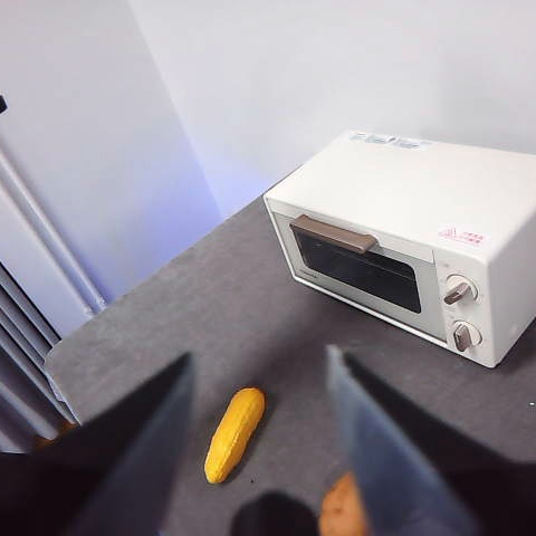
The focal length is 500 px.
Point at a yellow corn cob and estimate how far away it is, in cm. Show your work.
Pixel: (245, 410)
Edge pixels: (209, 482), (255, 389)
Size in the image = √((255 − 209)² + (482 − 389)²) = 104 px
Physical size ≈ 13.0 cm
Depth = focal length × physical size ÷ size in the image = 500 × 13.0 ÷ 104 = 62.5 cm
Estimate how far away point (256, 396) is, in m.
0.686
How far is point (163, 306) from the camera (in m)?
0.961
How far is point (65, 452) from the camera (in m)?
0.080
